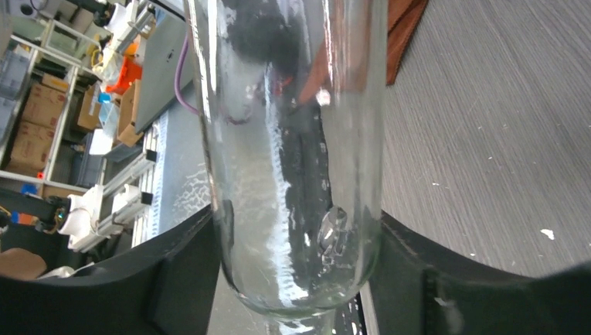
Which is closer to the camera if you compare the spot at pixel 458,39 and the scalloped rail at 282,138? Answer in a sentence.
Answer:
This image doesn't seem to have a scalloped rail in it.
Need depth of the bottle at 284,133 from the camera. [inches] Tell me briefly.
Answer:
3.5 inches.
